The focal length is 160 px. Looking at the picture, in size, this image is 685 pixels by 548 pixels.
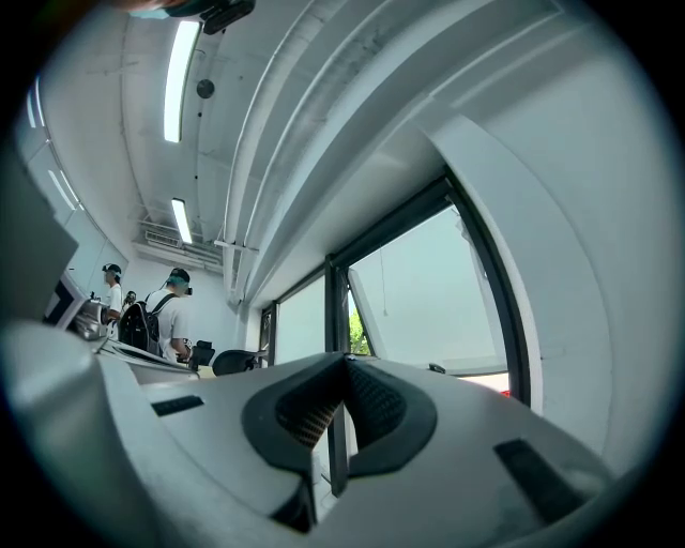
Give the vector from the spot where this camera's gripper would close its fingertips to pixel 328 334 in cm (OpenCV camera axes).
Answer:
(-8.7, 34.7, 85.9)

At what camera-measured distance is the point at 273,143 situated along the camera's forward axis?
1.39 metres

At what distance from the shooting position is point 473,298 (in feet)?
1.93

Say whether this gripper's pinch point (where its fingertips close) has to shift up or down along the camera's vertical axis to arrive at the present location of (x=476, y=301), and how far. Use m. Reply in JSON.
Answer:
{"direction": "down", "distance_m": 0.081}

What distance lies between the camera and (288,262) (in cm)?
128.3

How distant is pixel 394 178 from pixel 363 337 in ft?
3.12

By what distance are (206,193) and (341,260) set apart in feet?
8.81

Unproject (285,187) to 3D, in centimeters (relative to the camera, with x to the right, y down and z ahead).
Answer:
(-34.0, -48.5, 86.3)

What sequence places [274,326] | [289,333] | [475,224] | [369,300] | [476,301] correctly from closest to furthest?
[475,224] → [476,301] → [369,300] → [289,333] → [274,326]

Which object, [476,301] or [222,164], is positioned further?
[222,164]

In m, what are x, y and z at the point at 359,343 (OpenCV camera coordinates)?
(0.105, 0.482, 1.017)

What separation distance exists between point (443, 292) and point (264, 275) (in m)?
1.93

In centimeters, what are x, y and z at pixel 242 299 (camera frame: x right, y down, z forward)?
(-212.7, 61.0, 307.5)

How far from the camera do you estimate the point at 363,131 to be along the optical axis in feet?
1.81

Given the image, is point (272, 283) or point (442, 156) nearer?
point (442, 156)

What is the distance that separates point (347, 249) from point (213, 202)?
8.990 ft

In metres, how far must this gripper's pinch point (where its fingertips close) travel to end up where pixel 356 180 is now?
0.69

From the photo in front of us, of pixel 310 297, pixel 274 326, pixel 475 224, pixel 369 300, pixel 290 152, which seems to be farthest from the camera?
pixel 274 326

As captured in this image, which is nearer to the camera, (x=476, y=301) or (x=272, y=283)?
(x=476, y=301)

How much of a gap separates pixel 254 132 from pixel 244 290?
9.356 feet

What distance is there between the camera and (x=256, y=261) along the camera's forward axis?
1861mm

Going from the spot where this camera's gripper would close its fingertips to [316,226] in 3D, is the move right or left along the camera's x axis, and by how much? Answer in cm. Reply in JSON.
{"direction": "left", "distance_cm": 14.7}

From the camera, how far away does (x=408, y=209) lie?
69.0 centimetres

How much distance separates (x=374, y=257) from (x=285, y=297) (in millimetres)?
1476

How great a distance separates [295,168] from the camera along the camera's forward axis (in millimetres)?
762

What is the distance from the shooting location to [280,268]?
1.36 metres

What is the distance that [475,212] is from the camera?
0.44 meters
